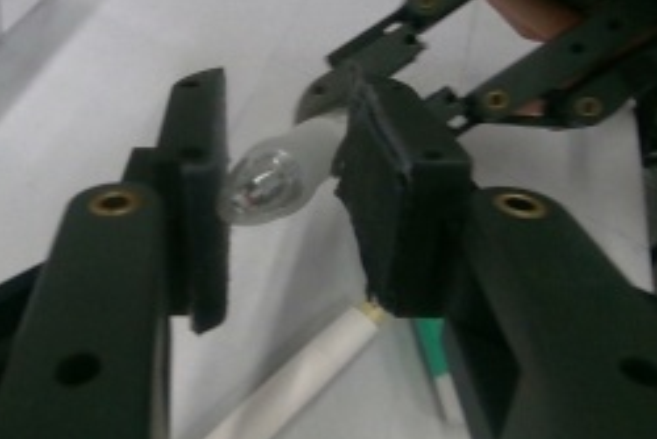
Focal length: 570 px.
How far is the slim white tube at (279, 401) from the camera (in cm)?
16.3
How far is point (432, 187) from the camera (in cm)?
8.3
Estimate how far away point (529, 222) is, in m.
0.076
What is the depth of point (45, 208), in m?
0.197
